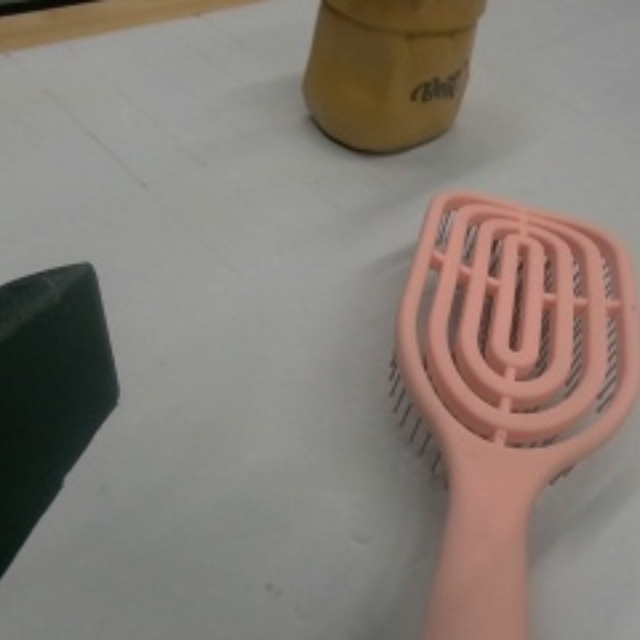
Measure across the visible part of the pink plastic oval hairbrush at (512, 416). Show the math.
Real size ≈ 5.7 cm
Edge pixels: (414, 416), (622, 416)
Size in the image = 622 - 414 = 208 px
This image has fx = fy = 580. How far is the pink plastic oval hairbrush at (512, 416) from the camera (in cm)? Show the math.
Depth = focal length · real size / size in the image = 580 · 5.7 / 208 = 15.9 cm
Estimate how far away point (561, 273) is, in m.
0.193
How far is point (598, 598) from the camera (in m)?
0.155
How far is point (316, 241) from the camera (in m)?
0.240
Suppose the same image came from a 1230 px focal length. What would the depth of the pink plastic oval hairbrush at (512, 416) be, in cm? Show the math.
Depth = focal length · real size / size in the image = 1230 · 5.7 / 208 = 33.7 cm
